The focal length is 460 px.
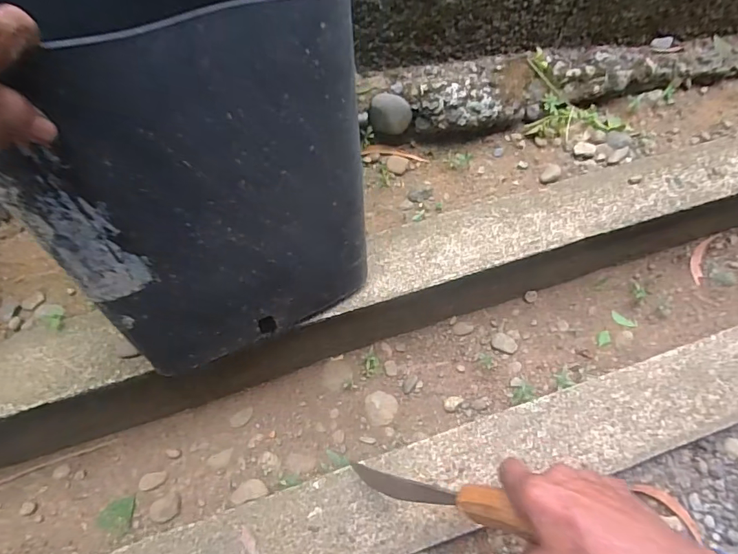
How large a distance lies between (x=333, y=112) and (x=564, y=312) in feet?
1.964

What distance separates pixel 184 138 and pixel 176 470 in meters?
0.548

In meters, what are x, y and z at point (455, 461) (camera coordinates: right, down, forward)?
(0.101, 0.216, 0.535)

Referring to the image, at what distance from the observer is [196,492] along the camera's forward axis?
2.273 ft

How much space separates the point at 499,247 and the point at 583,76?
1.197 feet

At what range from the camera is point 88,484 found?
0.703 meters

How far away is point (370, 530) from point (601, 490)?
290 millimetres

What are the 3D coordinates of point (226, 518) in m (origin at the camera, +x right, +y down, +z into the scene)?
(-0.156, 0.265, 0.499)

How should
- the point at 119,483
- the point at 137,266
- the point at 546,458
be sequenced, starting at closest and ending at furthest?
1. the point at 137,266
2. the point at 546,458
3. the point at 119,483

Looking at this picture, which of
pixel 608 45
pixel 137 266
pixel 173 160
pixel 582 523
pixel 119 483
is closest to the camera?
pixel 582 523

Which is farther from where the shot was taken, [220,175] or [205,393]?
[205,393]

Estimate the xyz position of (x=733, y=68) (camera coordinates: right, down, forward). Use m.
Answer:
(0.670, -0.383, 0.869)

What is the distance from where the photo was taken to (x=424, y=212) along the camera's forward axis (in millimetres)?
729

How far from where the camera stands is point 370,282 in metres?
0.653

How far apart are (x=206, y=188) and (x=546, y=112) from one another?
630mm

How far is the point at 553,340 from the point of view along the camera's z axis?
811 mm

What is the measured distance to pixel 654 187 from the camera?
754 mm

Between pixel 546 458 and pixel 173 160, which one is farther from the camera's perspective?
pixel 546 458

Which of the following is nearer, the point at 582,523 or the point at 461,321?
the point at 582,523

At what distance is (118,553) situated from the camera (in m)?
0.485

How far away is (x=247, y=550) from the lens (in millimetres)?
482

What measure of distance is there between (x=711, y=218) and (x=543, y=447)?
0.588 m

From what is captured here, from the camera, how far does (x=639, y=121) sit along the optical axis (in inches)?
32.94
